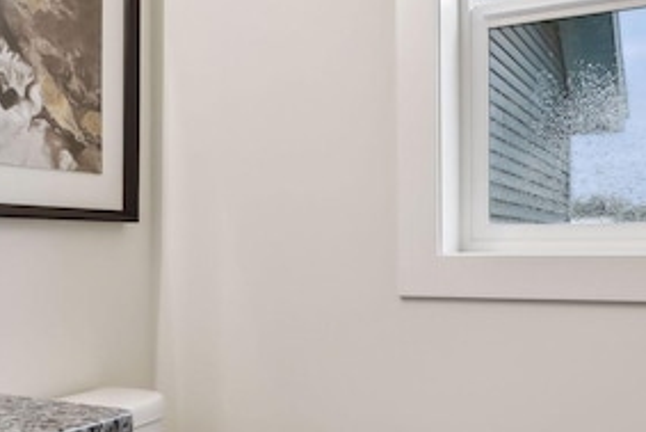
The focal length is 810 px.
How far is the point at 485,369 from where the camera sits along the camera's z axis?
165cm

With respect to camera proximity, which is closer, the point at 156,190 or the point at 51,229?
the point at 51,229

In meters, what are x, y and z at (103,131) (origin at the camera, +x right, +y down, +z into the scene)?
(-0.49, -0.19, 1.78)

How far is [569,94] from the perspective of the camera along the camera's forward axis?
1746mm

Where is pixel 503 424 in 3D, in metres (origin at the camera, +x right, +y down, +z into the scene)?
(0.34, 0.40, 1.63)

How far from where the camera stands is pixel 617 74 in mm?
1705

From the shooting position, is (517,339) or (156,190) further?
(156,190)

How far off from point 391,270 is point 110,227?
0.64m

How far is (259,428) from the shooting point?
6.00ft

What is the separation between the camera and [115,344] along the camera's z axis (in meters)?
1.82

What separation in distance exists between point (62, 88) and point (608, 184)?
1107 mm

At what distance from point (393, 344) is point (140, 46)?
2.96ft

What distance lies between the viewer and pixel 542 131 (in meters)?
1.76

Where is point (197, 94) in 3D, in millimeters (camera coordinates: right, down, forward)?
(-301, -286, 1924)

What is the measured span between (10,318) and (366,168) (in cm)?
79

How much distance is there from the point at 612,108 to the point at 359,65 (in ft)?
1.63

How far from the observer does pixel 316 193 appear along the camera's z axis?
5.89 feet

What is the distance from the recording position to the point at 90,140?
5.68 feet

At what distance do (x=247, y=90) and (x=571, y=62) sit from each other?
2.21 ft

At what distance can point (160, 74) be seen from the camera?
1967 mm
